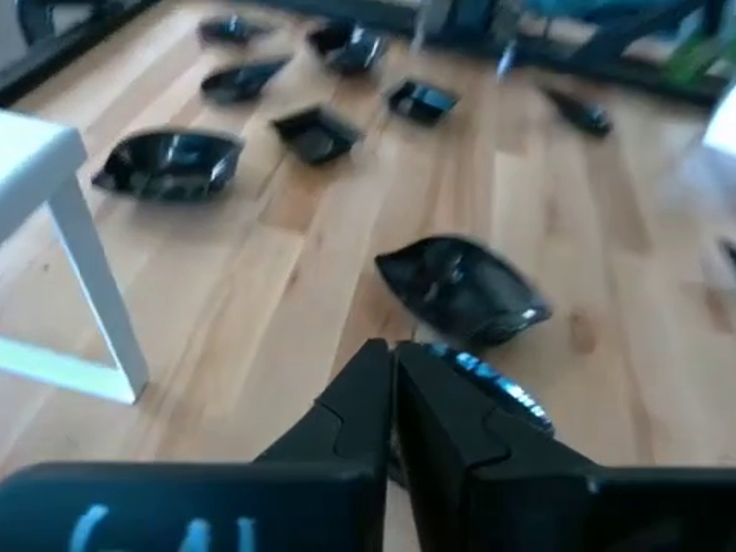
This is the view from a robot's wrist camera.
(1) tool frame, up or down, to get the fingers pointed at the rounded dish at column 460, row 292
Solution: down
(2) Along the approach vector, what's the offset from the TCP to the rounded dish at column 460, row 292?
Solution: ~191 millimetres
